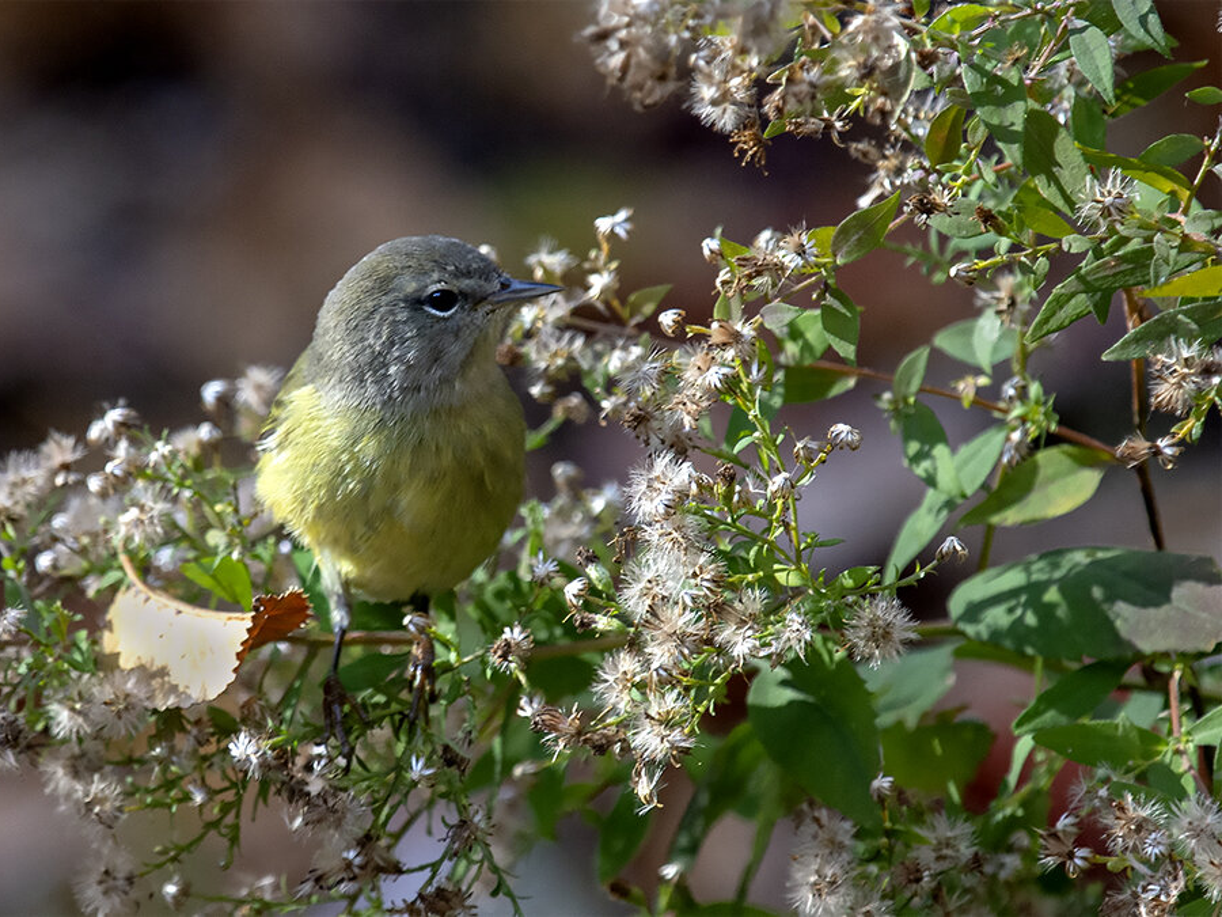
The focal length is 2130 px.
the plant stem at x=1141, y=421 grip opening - 0.3 cm
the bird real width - 5.6 cm
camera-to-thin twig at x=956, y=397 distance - 38.3 cm
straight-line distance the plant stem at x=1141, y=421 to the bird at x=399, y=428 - 16.5 cm
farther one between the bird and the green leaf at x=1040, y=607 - the bird
